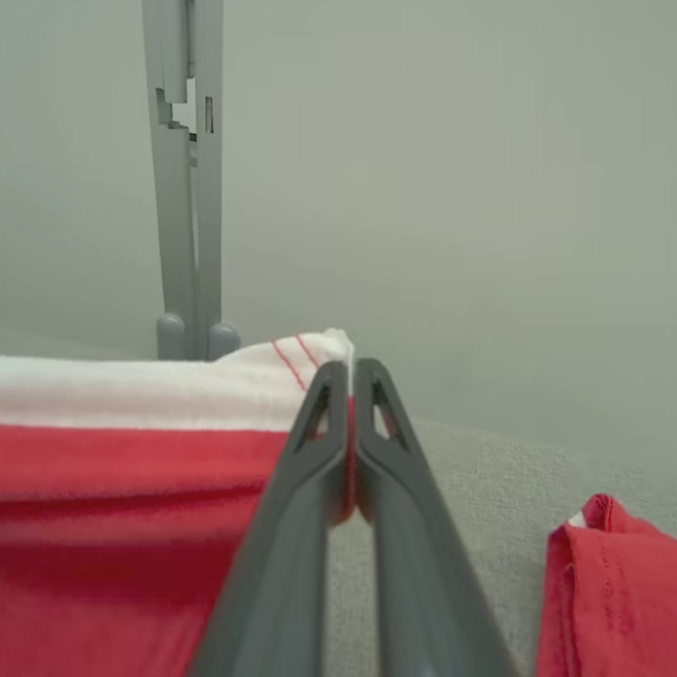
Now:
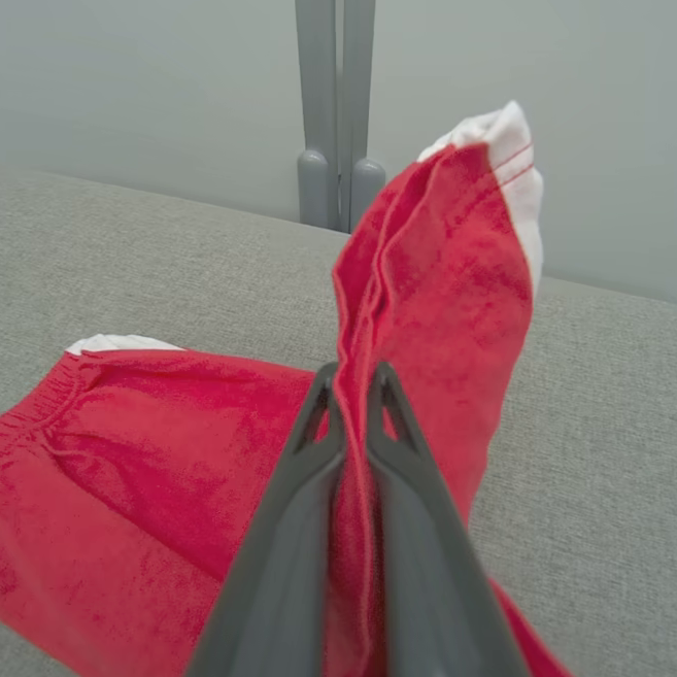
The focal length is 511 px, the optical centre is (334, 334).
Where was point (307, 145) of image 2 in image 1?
[166, 310]
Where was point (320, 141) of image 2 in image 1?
[179, 307]
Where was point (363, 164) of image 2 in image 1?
[218, 327]
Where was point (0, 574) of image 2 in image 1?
out of view
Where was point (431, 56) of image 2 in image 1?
[269, 237]
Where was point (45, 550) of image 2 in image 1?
out of view
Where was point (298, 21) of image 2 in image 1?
[158, 206]
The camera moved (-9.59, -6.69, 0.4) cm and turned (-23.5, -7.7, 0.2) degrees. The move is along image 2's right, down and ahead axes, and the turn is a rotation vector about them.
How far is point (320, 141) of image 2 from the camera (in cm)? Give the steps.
In image 1: (179, 307)
Lens distortion: small
With the camera's turn undone = (179, 307) rotated by (23.5, 7.7, -0.2) degrees = (239, 84)
Disparity in x = 239 - 320 = -81 px
Pixels from centre = 239 - 334 = -95 px
Depth = (focal length * move right - pixels from centre * move ahead) / disparity = (511 * (-9.59) - (-95) * 0.4) / (-81) = (-4900.49 - (-38)) / (-81) = -4862.49 / (-81) = 60.0 cm
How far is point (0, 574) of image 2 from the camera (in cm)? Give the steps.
In image 1: out of view, so can't triangulate
Estimated depth: about 17.2 cm
